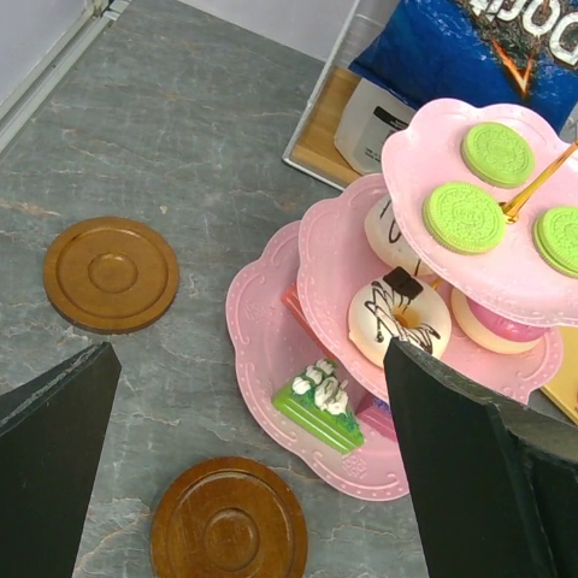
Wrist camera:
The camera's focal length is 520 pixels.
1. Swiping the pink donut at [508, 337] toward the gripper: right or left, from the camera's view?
Left.
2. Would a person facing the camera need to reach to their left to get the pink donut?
Yes.
